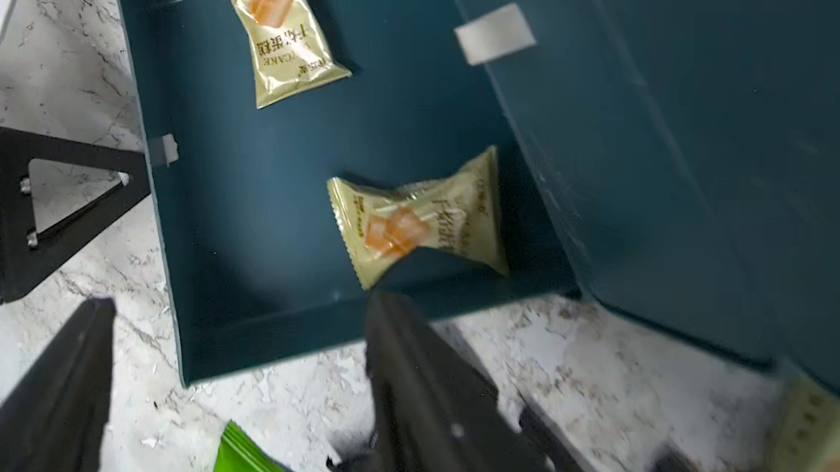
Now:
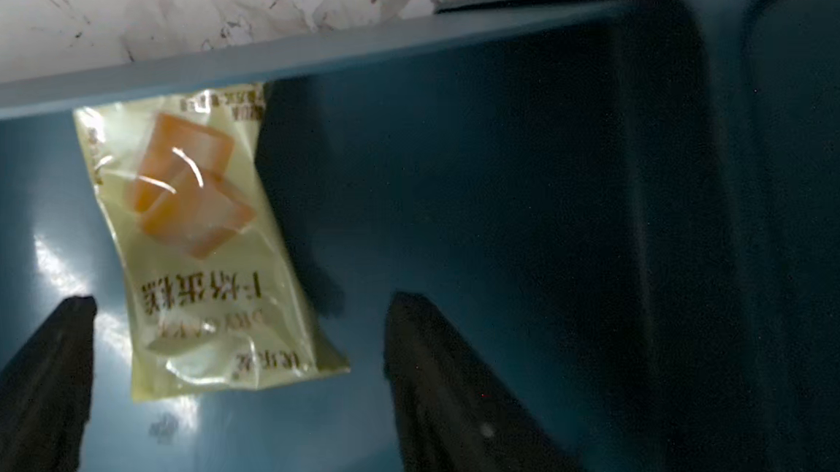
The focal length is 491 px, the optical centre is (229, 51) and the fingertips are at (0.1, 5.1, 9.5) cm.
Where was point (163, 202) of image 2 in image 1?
[262, 5]
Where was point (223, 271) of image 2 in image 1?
[289, 29]
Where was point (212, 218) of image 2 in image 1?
[281, 4]
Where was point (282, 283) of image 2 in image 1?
[310, 24]
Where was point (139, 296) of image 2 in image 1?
[257, 51]
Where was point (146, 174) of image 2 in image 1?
out of view
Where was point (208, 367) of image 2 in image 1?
[288, 75]
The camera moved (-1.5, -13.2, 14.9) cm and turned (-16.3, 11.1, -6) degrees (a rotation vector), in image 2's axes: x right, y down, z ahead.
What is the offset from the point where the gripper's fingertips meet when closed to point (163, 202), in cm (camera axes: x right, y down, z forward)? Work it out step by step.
Match in image 1: (262, 5)
Lens distortion: small
With the camera's turn undone = (262, 5) rotated by (16.3, -11.1, 6) degrees = (178, -146)
Shift in y = -146 - 202 = -348 px
Pixels from centre = -146 - 51 = -197 px
Depth = (focal length × move down - pixels from centre × move ahead) / shift = (491 × (-13.2) - (-197) × 14.9) / (-348) = (-6481.2 - (-2935.3)) / (-348) = -3545.9 / (-348) = 10.2 cm
Right of the camera ≈ -1.4 cm
Down from the camera ≈ 2.9 cm
Offset = (right, down, depth) - fingertips = (-1.4, 2.9, 10.2) - (0.1, 5.1, 9.5) = (-1.5, -2.2, 0.7) cm
Would the fingertips close on that exact spot? no
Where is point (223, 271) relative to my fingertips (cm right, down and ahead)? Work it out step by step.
Match in image 1: (289, 29)
Lens distortion: small
With the camera's turn undone = (289, 29) rotated by (16.3, -11.1, 6) degrees = (203, -115)
Shift in y = -115 - 271 = -386 px
Pixels from centre = -115 - 51 = -166 px
Depth = (focal length × move down - pixels from centre × move ahead) / shift = (491 × (-13.2) - (-166) × 14.9) / (-386) = (-6481.2 - (-2473.4)) / (-386) = -4007.8 / (-386) = 10.4 cm
Right of the camera ≈ -0.1 cm
Down from the camera ≈ 4.4 cm
Offset = (right, down, depth) - fingertips = (-0.1, 4.4, 10.4) - (0.1, 5.1, 9.5) = (-0.2, -0.7, 0.9) cm
Would the fingertips close on that exact spot? maybe
